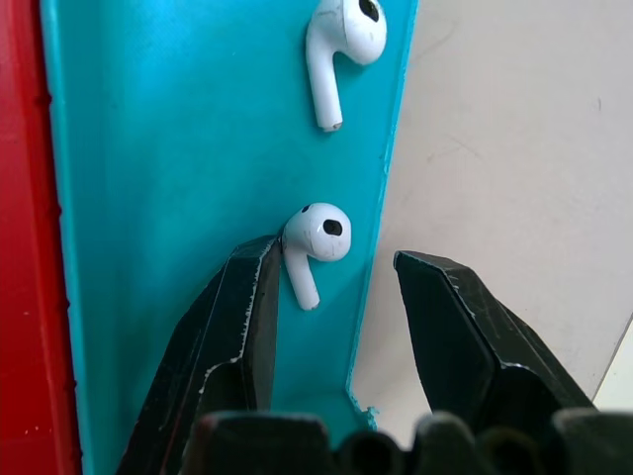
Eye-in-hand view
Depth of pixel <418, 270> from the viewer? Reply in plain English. Along the camera's viewing axis, pixel <418, 270> is 9.3 cm out.
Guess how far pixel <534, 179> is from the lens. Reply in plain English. Relative to the camera, pixel <534, 179> sits at a depth of 12.4 cm.
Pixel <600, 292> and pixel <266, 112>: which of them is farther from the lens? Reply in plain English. Ranking pixel <600, 292> and pixel <266, 112> by depth, the farther comes out as pixel <600, 292>.
